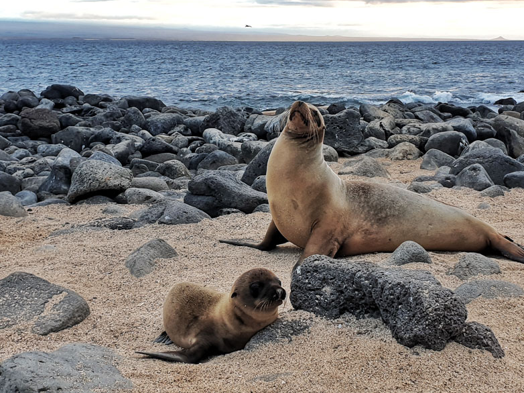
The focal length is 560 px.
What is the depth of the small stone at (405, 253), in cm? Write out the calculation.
Edges: (385, 262), (431, 259)
Physical span ~ 38.8 cm
Span in pixels = sqrt((431 - 385)**2 + (262 - 259)**2) = 46 px
Depth = focal length * physical span / span in pixels = 560 * 38.8 / 46 = 472.3 cm
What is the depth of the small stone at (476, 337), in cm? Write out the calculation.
Edges: (455, 336), (504, 355)
Physical span ~ 27.3 cm
Span in pixels = sqrt((504 - 455)**2 + (355 - 336)**2) = 53 px
Depth = focal length * physical span / span in pixels = 560 * 27.3 / 53 = 288.5 cm
